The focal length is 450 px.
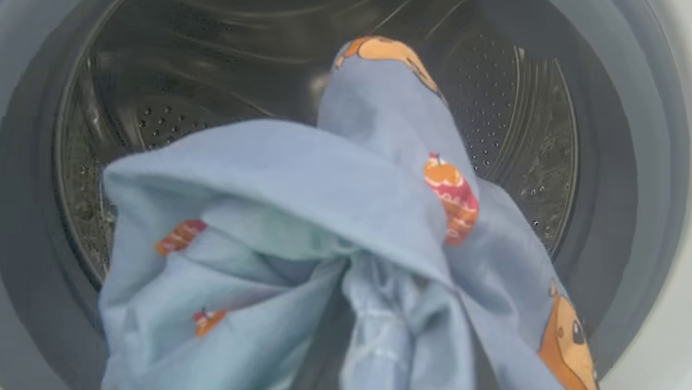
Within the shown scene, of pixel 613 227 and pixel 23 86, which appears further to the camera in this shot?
pixel 613 227

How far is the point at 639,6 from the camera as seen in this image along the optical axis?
0.143m

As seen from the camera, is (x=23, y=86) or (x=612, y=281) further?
(x=612, y=281)

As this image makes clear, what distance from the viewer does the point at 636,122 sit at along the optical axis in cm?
16.5

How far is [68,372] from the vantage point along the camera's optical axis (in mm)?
223

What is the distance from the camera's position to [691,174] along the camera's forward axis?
0.181 metres

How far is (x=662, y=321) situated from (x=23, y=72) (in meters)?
0.288

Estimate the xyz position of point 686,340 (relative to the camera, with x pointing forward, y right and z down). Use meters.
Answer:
(0.228, 0.182, 0.079)

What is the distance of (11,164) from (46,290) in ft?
0.223

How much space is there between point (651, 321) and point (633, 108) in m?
0.124

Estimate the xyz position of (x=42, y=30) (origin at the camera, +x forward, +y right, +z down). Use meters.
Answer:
(0.135, -0.085, -0.047)

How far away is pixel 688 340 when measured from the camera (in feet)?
0.749

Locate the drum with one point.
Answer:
[232, 35]

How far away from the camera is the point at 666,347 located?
0.752 feet

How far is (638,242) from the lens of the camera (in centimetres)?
19.3

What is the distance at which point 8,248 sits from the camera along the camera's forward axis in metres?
0.190
